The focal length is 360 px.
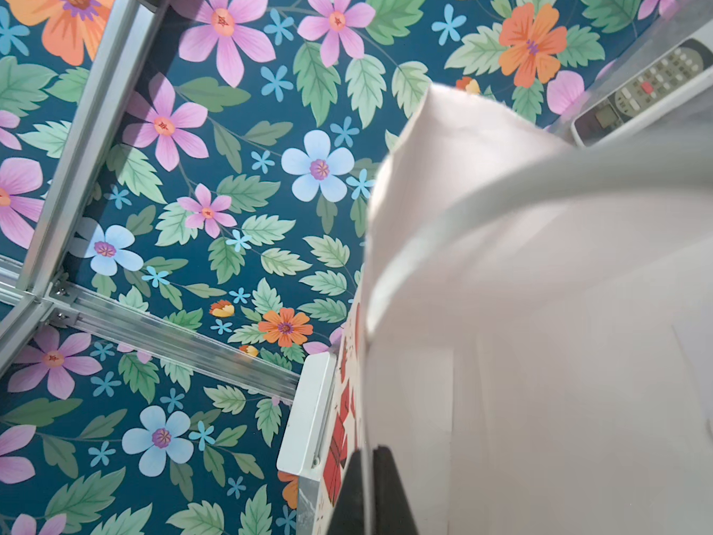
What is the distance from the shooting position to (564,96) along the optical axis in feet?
1.318

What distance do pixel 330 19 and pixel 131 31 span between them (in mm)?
177

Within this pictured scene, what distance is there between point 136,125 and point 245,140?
110 mm

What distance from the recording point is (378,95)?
1.295ft

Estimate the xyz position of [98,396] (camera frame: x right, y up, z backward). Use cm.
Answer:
(-33.2, -15.6, -47.9)

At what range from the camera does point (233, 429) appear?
56.3 centimetres

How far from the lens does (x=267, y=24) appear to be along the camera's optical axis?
13.90 inches

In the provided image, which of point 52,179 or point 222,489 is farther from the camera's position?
point 222,489

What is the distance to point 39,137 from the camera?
39.1cm

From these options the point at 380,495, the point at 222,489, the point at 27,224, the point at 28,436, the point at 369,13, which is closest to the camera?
the point at 380,495

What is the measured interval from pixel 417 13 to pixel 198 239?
0.362 m

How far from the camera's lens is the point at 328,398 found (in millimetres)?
451

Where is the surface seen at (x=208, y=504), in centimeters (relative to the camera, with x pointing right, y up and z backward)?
(-19.3, -29.2, -48.2)

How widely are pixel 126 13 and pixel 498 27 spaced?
34.7 centimetres

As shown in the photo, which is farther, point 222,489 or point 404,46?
point 222,489

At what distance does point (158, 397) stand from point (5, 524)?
7.15 inches

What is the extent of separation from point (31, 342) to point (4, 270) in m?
0.090

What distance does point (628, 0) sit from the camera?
353 mm

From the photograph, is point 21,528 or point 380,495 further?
point 21,528

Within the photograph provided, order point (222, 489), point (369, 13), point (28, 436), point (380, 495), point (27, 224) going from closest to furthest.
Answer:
point (380, 495) < point (369, 13) < point (28, 436) < point (27, 224) < point (222, 489)

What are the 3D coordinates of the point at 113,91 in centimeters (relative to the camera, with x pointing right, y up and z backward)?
(-23.1, 15.7, -35.2)

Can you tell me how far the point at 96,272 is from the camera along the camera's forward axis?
0.500m

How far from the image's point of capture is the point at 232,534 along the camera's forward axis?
47.7 centimetres
